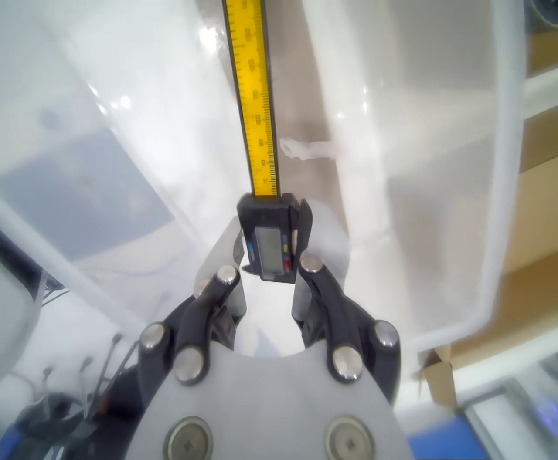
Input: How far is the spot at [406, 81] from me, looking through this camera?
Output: 137mm
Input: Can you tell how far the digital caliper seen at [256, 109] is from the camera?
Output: 87mm
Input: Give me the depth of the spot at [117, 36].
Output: 120mm
